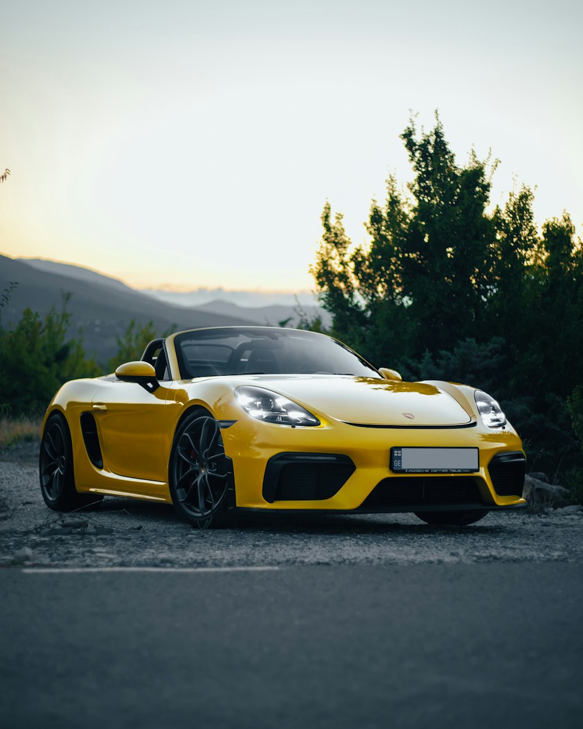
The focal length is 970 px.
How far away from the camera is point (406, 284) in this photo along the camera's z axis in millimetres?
15836

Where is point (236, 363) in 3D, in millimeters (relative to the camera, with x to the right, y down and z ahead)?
(-397, -11, 7078)

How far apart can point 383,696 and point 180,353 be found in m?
4.72

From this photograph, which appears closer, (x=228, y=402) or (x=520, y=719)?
(x=520, y=719)

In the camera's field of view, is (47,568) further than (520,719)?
Yes

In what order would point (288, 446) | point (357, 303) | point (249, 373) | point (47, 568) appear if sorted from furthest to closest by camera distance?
1. point (357, 303)
2. point (249, 373)
3. point (288, 446)
4. point (47, 568)

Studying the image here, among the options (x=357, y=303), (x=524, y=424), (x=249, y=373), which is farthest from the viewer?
(x=357, y=303)

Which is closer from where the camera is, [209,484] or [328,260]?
[209,484]

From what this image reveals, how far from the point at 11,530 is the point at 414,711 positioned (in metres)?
4.13

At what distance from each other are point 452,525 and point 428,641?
3696mm

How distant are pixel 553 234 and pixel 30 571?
13.7 meters

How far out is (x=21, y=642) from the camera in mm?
3189

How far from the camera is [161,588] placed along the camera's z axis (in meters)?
4.07

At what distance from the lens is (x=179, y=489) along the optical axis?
6.32m

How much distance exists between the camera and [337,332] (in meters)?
17.3

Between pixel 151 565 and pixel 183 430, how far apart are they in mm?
1752

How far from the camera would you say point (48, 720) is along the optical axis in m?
2.47

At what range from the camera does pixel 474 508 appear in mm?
6047

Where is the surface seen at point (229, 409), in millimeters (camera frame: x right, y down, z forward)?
(-375, 275, 5926)

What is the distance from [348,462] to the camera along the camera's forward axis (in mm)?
5645

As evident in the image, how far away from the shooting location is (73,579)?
4.21m

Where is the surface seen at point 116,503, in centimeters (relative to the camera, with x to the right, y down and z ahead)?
(-154, 122, 853)

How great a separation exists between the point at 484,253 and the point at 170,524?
9.95 m
